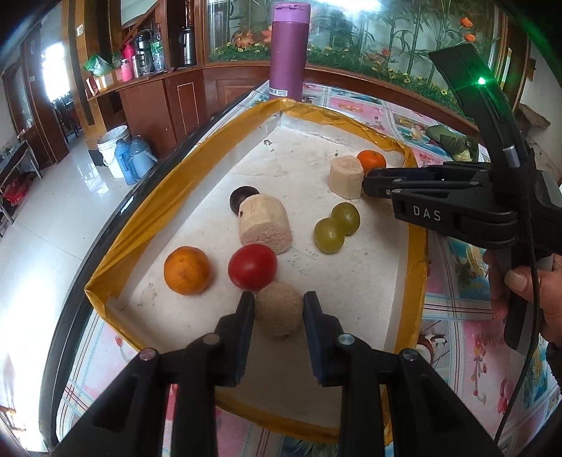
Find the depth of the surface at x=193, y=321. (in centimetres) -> 12.7 centimetres or so.
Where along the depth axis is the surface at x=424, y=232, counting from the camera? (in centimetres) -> Looks like 13.1 centimetres.
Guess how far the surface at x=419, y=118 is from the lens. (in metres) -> I'd say 0.370 metres.
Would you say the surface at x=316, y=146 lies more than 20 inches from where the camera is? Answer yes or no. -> No.
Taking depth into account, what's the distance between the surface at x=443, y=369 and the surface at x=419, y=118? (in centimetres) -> 51.8 centimetres
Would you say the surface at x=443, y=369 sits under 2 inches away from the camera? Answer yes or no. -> No.
